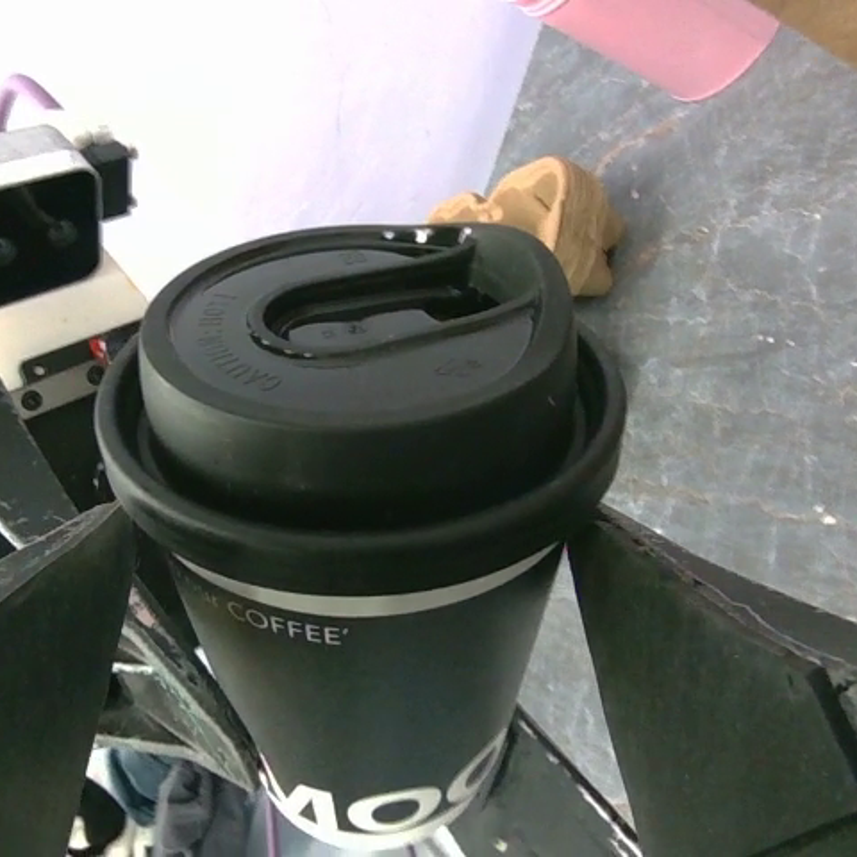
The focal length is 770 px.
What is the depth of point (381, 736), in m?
0.130
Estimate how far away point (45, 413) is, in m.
0.224
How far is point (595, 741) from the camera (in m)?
0.487
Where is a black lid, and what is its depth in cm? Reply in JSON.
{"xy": [357, 349], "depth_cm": 11.1}
